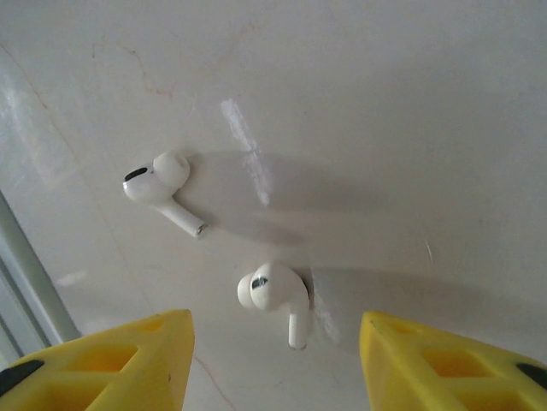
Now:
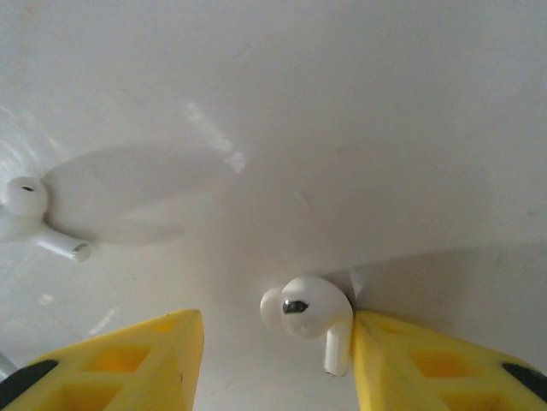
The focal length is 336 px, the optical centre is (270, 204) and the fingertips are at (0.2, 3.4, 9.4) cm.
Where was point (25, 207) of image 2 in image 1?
[172, 179]
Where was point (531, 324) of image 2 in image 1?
out of view
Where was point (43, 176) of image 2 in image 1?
[189, 156]
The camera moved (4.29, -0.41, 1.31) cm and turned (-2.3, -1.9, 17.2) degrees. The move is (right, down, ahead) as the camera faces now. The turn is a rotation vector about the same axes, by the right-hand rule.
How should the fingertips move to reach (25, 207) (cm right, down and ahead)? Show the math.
Match in image 1: (172, 179)
Lens distortion: small
Corrected for the turn = (172, 179) rotated by (2.3, 1.9, -17.2) degrees = (179, 194)
Parallax in x = 179 - 25 = 154 px
Pixels from centre = 179 - 270 = -91 px
Depth = (focal length * move right - pixels from centre * move ahead) / parallax = (336 * 4.29 - (-91) * 1.31) / 154 = (1441.44 - (-119.21)) / 154 = 1560.65 / 154 = 10.1 cm
Right of the camera = (x - centre x) * depth / focal length = (25 - 270) * 10.1 / 336 = -7.4 cm
Down from the camera = (y - centre y) * depth / focal length = (207 - 204) * 10.1 / 336 = 0.1 cm
From the fingertips = (right, down, depth) - fingertips = (-7.4, 0.1, 10.1) - (0.2, 3.4, 9.4) = (-7.6, -3.3, 0.7) cm
Between the fingers? no
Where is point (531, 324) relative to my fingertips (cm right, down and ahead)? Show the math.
Match in image 1: out of view, so can't triangulate
Depth ~ 7.7 cm
Right of the camera = (x - centre x) * depth / focal length = (531 - 270) * 7.7 / 336 = 6.0 cm
Down from the camera = (y - centre y) * depth / focal length = (324 - 204) * 7.7 / 336 = 2.8 cm
From the fingertips = (right, down, depth) - fingertips = (6.0, 2.8, 7.7) - (0.2, 3.4, 9.4) = (5.8, -0.6, -1.7) cm
Between the fingers? no
